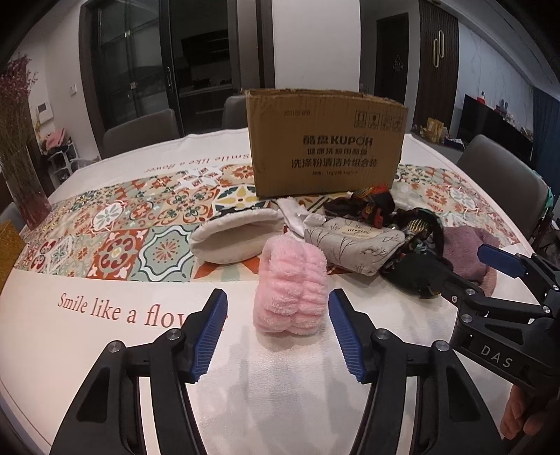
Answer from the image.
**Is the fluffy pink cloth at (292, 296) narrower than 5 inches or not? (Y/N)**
Y

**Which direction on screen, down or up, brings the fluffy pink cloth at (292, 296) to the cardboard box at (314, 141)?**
Up

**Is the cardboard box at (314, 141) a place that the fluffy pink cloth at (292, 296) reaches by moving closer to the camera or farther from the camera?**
Farther

